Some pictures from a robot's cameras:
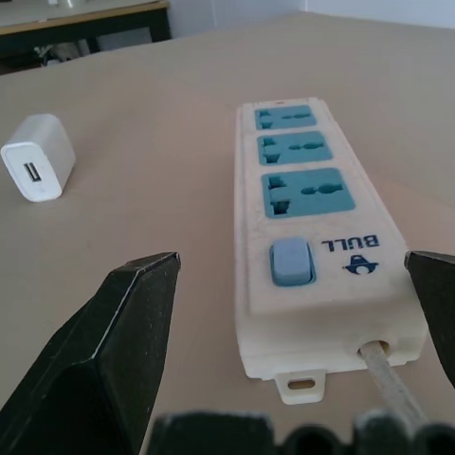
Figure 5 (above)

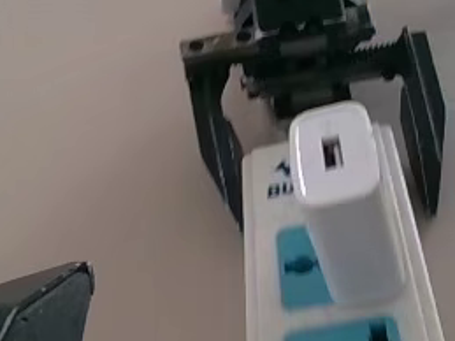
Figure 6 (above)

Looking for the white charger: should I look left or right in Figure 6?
right

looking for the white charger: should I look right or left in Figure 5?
left

